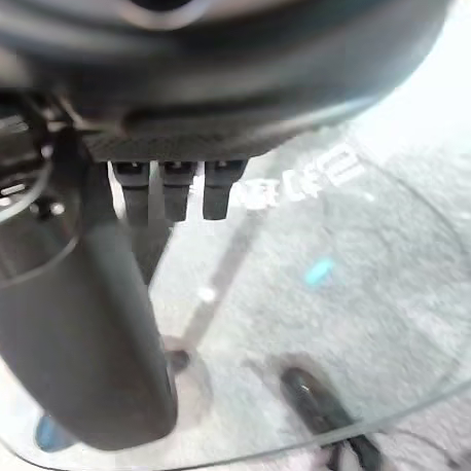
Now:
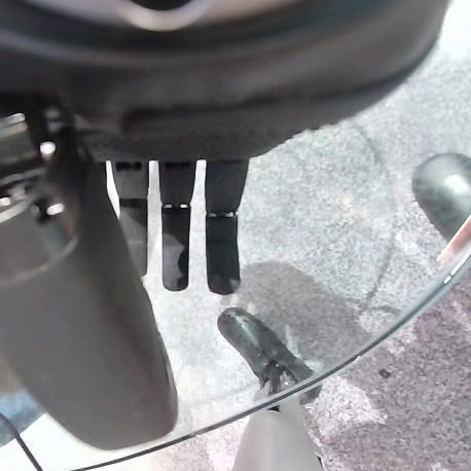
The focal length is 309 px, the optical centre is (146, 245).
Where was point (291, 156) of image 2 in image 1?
[373, 233]
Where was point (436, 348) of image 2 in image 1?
out of view
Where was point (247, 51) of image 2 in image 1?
on the gripper
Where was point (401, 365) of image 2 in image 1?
out of view
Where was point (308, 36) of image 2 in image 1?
on the gripper
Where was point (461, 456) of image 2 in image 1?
out of view
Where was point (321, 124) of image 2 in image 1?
on the gripper
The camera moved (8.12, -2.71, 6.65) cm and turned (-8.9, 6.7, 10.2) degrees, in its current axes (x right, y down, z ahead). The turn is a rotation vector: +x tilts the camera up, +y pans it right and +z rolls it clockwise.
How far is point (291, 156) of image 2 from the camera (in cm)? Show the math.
Match in image 1: (373, 233)
Lens distortion: small
With the camera's turn undone = (373, 233) rotated by (8.9, -6.7, -10.2) degrees = (317, 152)
Disparity in x = 317 - 291 = 26 px
Pixels from centre = 317 - 146 = 171 px
Depth = (focal length * move right - pixels from centre * move ahead) / disparity = (309 * 8.12 - 171 * 6.65) / 26 = (2509.08 - 1137.15) / 26 = 1371.93 / 26 = 52.8 cm
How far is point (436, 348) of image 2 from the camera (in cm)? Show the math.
Match in image 1: out of view, so can't triangulate
Depth ~ 44.8 cm
